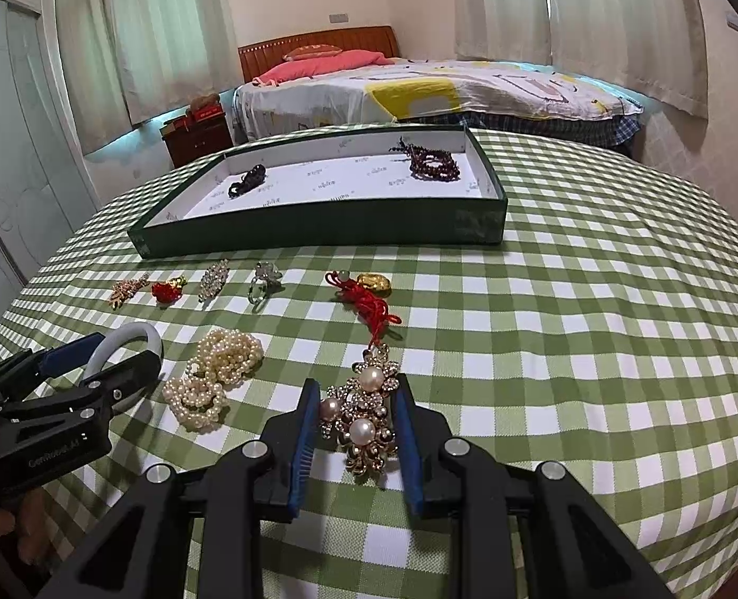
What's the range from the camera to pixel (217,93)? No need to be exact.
1.73 metres
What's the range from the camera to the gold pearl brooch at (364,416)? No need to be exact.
0.11 metres
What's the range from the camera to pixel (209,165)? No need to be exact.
0.37 metres
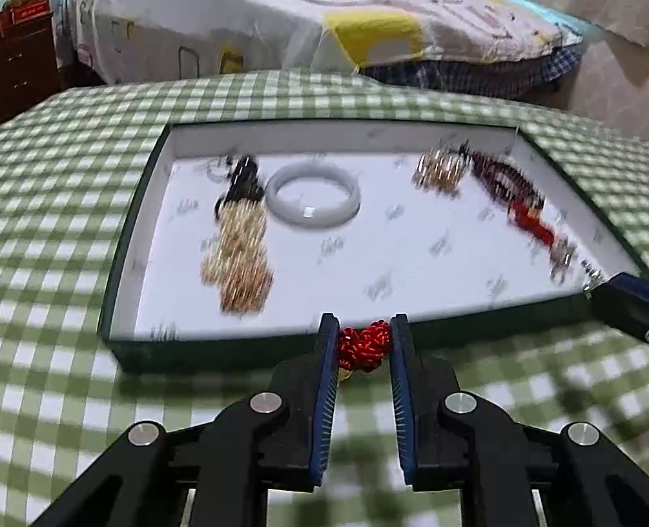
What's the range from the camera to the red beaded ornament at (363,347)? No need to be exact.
0.12 metres
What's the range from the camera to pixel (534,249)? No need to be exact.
0.27 metres
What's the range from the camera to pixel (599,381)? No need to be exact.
0.19 metres
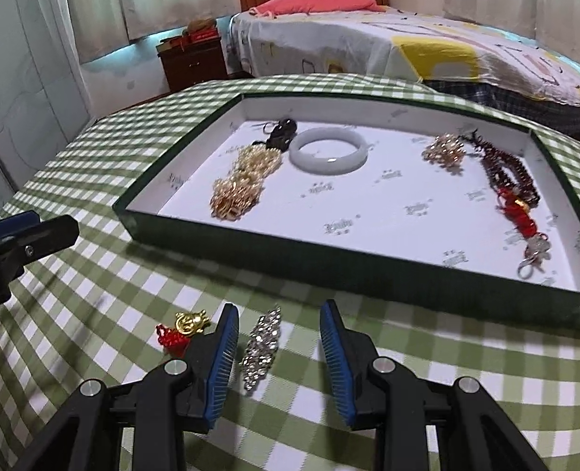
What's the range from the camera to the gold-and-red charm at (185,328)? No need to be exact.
0.14 metres
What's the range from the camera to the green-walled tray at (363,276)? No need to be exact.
0.14 metres
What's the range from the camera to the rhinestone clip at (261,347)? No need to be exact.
0.13 metres
